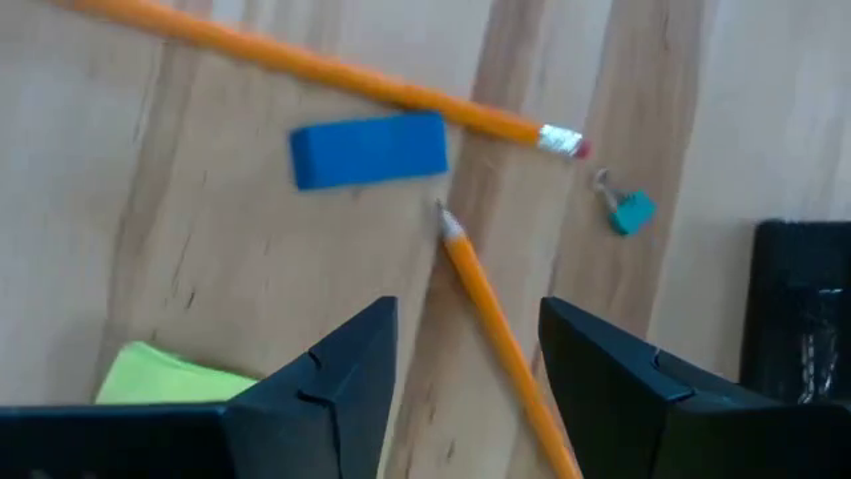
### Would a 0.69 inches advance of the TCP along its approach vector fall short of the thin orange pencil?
yep

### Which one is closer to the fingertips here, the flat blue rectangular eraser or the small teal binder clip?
the flat blue rectangular eraser

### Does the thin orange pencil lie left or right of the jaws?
right

